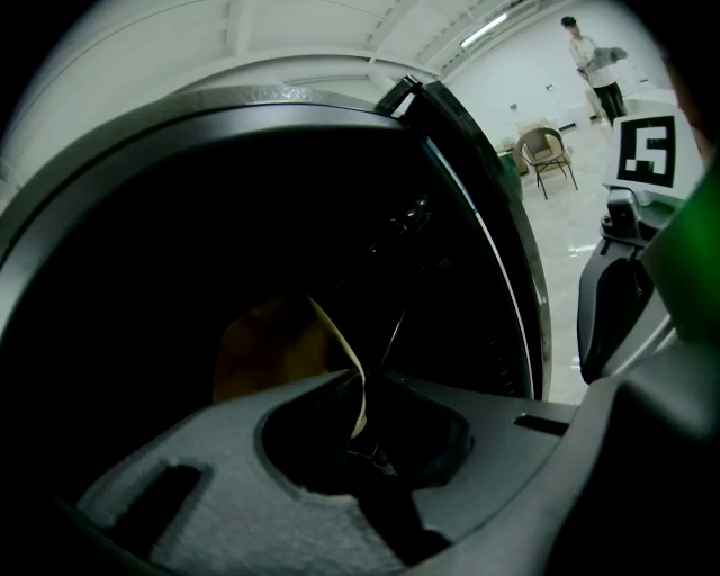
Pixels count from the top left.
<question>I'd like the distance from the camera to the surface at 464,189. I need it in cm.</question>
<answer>approx. 15.5cm</answer>
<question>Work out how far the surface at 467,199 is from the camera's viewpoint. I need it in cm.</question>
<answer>approx. 15.9cm</answer>
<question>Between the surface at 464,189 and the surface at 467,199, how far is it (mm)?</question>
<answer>approx. 12mm</answer>
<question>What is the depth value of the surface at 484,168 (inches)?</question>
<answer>approx. 5.3in</answer>
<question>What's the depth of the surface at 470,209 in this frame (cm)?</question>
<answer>approx. 16.4cm</answer>
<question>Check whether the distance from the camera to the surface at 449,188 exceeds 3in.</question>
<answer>yes</answer>
